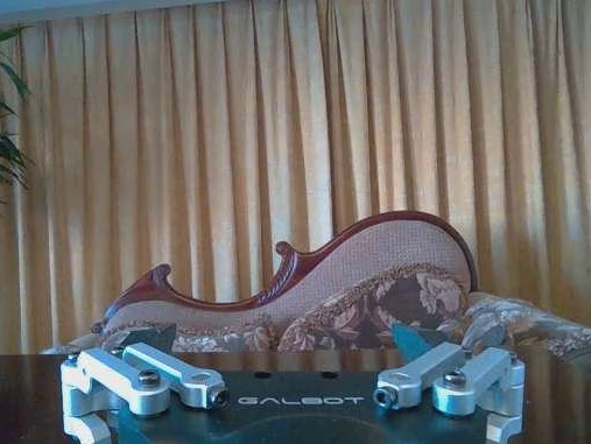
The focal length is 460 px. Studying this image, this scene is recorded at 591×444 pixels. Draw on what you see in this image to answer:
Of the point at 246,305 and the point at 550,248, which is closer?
the point at 246,305

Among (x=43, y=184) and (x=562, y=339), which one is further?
(x=43, y=184)

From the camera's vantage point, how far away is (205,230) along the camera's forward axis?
2.588 metres

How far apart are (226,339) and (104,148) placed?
148.9 centimetres

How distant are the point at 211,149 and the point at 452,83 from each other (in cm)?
139.4

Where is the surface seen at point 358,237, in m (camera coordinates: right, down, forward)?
(0.273, 0.067, 2.028)

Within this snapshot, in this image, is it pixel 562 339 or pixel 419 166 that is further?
pixel 419 166

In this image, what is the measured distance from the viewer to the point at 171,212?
259.6cm

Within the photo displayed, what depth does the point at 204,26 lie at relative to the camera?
261.3 centimetres

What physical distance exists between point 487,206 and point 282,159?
1.153 meters

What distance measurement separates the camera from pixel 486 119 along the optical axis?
2572mm

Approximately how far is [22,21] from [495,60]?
2710 millimetres

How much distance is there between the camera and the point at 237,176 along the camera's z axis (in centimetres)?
258.5

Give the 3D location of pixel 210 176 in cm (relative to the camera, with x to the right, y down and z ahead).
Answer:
(-48.8, -26.1, 259.1)

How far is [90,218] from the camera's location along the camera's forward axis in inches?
102.96

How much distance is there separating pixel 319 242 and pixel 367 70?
1.010 meters

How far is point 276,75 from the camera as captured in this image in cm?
259.3

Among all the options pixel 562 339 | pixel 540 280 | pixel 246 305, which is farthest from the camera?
pixel 540 280

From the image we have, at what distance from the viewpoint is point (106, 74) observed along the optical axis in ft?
8.618

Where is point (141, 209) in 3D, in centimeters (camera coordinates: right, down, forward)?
(-89.7, -7.5, 260.4)

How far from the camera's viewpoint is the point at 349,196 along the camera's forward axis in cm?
259.2

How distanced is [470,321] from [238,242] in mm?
1363

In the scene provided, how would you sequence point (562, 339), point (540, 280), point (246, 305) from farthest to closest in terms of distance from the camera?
point (540, 280), point (246, 305), point (562, 339)
